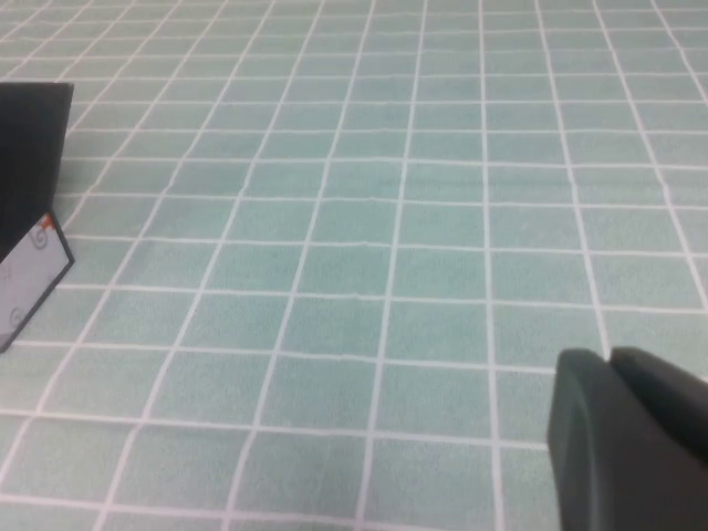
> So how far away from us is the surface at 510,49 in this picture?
53.4cm.
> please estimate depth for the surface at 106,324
Maybe 33.0cm.
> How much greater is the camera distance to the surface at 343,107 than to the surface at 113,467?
Looks like 21.2cm.
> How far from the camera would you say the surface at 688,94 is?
That's 46.3cm.
